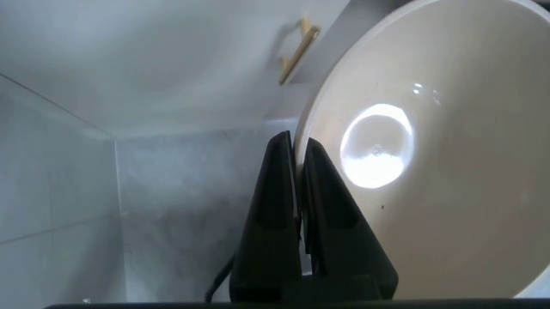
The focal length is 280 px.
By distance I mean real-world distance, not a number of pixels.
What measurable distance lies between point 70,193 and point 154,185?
0.266 meters

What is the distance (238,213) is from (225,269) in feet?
0.566

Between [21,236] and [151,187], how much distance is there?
404mm

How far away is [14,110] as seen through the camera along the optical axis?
43.4 cm

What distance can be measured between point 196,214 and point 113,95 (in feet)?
1.645

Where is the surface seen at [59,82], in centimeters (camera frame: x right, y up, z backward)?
(-28.8, 10.2, -37.3)

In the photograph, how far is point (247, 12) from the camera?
0.270 m

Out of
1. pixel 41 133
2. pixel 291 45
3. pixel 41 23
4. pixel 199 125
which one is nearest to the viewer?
pixel 41 23

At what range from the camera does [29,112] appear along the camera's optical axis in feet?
1.543

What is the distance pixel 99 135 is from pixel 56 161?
158 mm

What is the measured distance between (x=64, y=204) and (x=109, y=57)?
39.5cm

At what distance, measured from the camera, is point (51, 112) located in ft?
1.605

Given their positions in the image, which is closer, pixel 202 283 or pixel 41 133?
pixel 41 133

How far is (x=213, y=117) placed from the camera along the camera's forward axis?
2.138 ft

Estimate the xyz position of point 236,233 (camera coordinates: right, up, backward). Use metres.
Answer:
(-0.117, -0.238, -0.888)

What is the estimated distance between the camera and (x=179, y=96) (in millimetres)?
485

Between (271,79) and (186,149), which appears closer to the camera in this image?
(271,79)

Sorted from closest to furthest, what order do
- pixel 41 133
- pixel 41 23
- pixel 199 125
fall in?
1. pixel 41 23
2. pixel 41 133
3. pixel 199 125

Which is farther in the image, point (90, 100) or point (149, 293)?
point (149, 293)

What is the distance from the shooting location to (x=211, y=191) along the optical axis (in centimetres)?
88.0

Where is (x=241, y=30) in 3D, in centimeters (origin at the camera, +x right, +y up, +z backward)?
(-3.4, 13.9, -30.3)

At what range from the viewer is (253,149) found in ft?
3.029

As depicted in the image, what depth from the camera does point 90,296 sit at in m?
0.617
